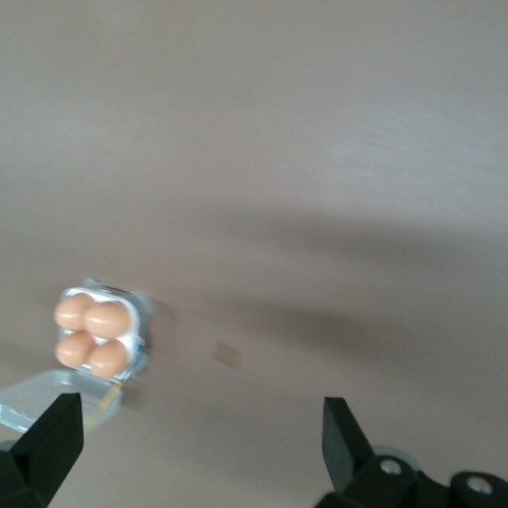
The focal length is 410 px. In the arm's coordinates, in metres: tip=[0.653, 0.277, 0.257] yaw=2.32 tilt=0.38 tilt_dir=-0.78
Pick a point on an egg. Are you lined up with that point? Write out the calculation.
Egg: at (69, 312)
Going straight down, the gripper lands at: (317, 283)
Gap right in the picture ≈ -0.269 m
Gap up in the picture ≈ -0.041 m
Picture right, in the arm's axes = (cos(yaw), sin(yaw)) = (cos(2.32), sin(2.32)) = (-0.681, 0.732)
Picture up, in the arm's axes = (-sin(yaw), cos(yaw)) = (-0.732, -0.681)
Move = gap right * picture right + gap up * picture up = -0.269 * (-0.681, 0.732) + (-0.041) * (-0.732, -0.681) = (0.213, -0.169) m
New position = tip + move = (0.653, 0.277) + (0.213, -0.169) = (0.866, 0.108) m
Length of the move = sqrt(0.213^2 + (-0.169)^2) = 0.272 m
Lined up (within 0.02 m)? 0.272 >= 0.02, so no
